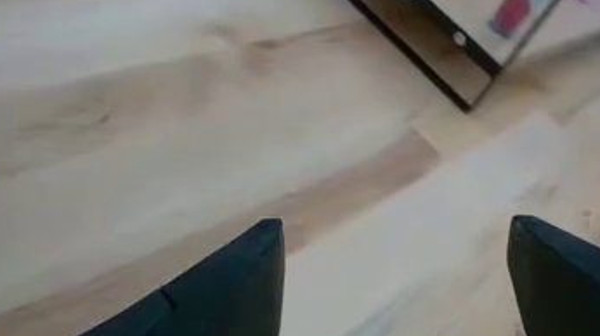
distance from camera to the spot at (80, 189): 9.6 inches
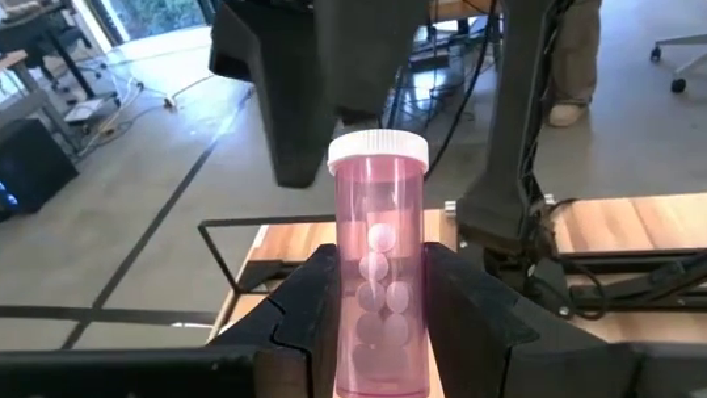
distance from camera to the spot at (656, 51): 94.7 inches
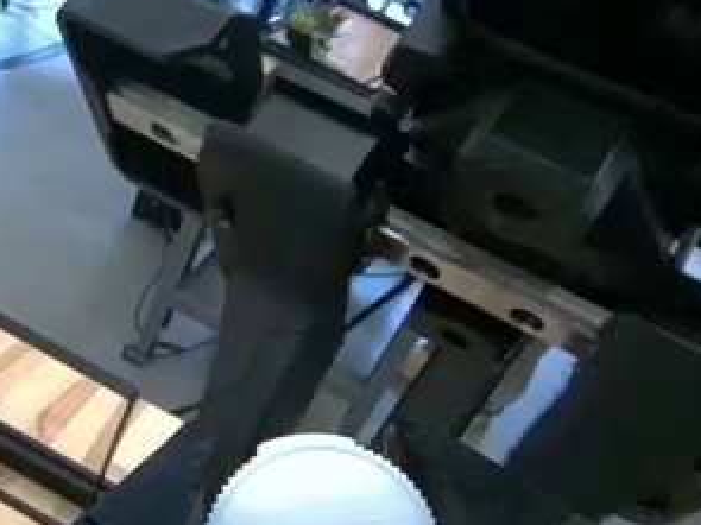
distance from camera to the spot at (255, 67): 5.8 inches
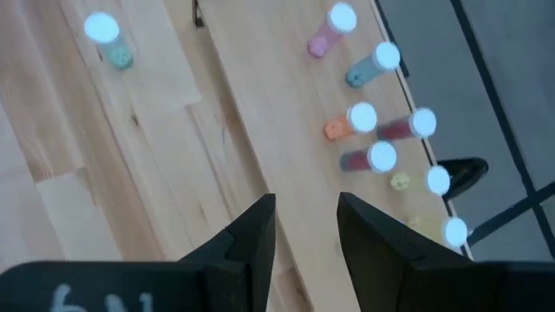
distance from camera to the spot at (140, 24): 12.0 inches
